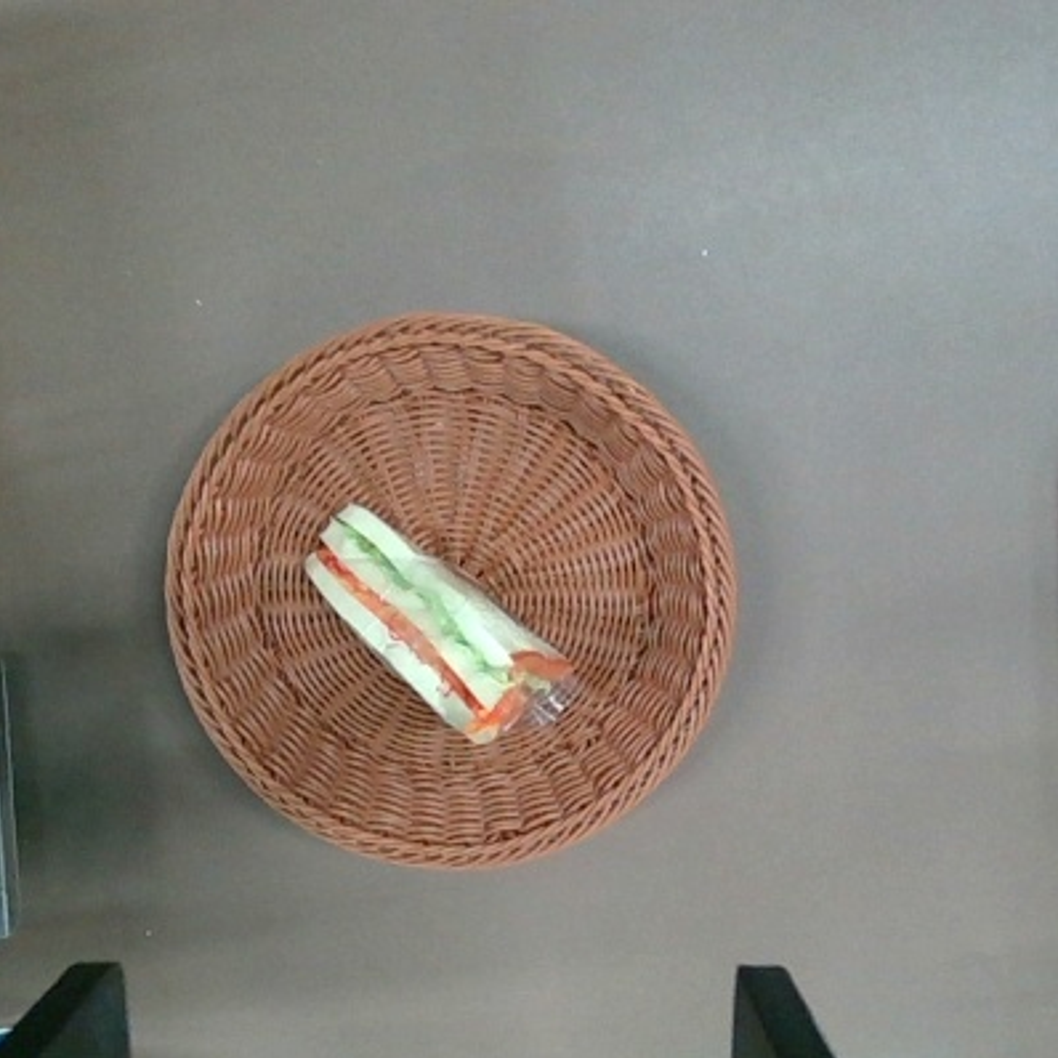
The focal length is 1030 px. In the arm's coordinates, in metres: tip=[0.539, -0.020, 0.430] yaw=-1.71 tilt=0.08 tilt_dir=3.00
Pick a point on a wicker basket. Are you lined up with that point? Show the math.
Wicker basket: pixel (493, 437)
Going straight down, the gripper lands at: (487, 565)
Error right in the picture ≈ 0.004 m
Error up in the picture ≈ 0.068 m
Picture right, in the arm's axes = (cos(yaw), sin(yaw)) = (cos(-1.71), sin(-1.71)) = (-0.139, -0.990)
Picture up, in the arm's axes = (-sin(yaw), cos(yaw)) = (0.990, -0.139)
Move = error right × picture right + error up × picture up = 0.004 × (-0.139, -0.990) + 0.068 × (0.990, -0.139) = (0.067, -0.013) m
New position = tip + move = (0.539, -0.020) + (0.067, -0.013) = (0.606, -0.033) m
Length of the move = √(0.067² + (-0.013)²) = 0.068 m
Lined up (within 0.02 m)? 0.068 ≥ 0.02, so no
